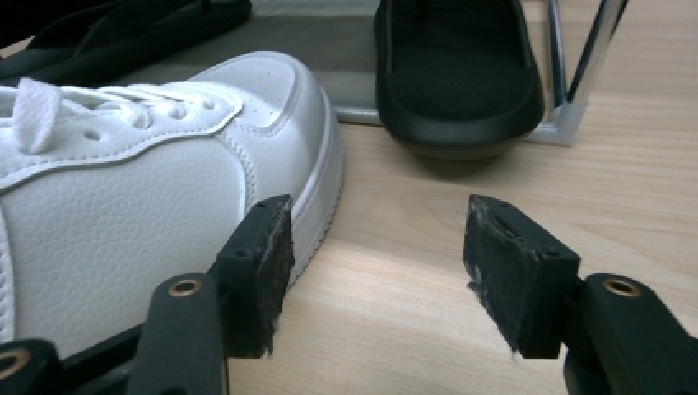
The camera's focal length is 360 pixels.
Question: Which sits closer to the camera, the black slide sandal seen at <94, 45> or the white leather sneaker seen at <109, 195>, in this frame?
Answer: The white leather sneaker

